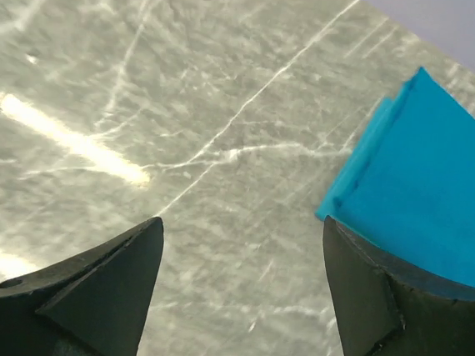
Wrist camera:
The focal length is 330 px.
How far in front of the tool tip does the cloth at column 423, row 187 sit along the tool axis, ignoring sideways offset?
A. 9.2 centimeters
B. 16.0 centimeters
B
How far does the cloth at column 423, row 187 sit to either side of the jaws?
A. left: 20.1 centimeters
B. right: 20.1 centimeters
B
